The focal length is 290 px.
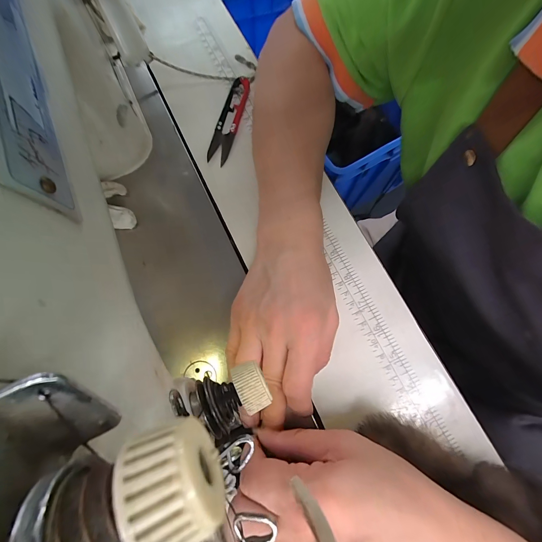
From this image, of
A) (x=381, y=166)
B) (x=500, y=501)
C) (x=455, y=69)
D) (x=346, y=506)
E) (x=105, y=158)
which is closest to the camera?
(x=346, y=506)

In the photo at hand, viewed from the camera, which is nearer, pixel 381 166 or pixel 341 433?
pixel 341 433

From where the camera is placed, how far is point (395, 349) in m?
0.247

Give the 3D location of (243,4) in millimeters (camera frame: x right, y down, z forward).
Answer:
(-50, -484, 522)

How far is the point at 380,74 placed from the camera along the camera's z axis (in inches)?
10.18

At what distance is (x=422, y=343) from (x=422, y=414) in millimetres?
56

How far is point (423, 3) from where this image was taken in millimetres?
199

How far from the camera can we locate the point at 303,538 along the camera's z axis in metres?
0.140

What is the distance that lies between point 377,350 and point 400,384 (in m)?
0.032

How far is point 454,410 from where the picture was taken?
23.4cm

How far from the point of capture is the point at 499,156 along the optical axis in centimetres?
20.3

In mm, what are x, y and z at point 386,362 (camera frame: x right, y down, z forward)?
(99, 78, 246)

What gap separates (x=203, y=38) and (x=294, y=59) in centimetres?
18.4

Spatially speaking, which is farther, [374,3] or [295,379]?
[374,3]

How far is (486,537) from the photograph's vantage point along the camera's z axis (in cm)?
13.8

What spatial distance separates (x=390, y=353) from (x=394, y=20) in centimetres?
26.0

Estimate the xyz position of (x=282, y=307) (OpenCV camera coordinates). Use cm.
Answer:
(0.8, 2.6, 20.0)

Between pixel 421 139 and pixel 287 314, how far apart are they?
21.1 centimetres

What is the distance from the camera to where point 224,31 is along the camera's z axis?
51.0cm

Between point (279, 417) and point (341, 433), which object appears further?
point (279, 417)

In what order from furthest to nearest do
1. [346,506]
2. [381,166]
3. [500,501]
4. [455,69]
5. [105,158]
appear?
1. [381,166]
2. [105,158]
3. [455,69]
4. [500,501]
5. [346,506]

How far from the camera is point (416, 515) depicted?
0.142 meters

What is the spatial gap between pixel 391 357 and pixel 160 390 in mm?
214
